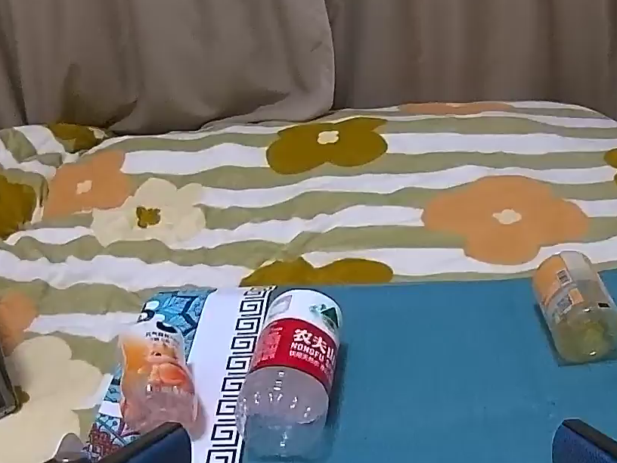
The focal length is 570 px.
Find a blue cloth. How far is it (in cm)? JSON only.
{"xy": [441, 415], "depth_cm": 40.8}
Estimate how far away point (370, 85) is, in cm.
147.7
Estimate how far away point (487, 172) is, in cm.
108.1
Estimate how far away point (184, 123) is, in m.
1.460
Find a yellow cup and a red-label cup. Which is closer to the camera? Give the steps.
Yellow cup: at (579, 309), depth ≈ 41.2 cm
Red-label cup: at (292, 372), depth ≈ 37.3 cm
Compare the depths: 37.3 < 41.2
Closer to the camera: red-label cup
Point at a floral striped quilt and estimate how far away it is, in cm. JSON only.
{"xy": [308, 182], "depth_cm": 108.8}
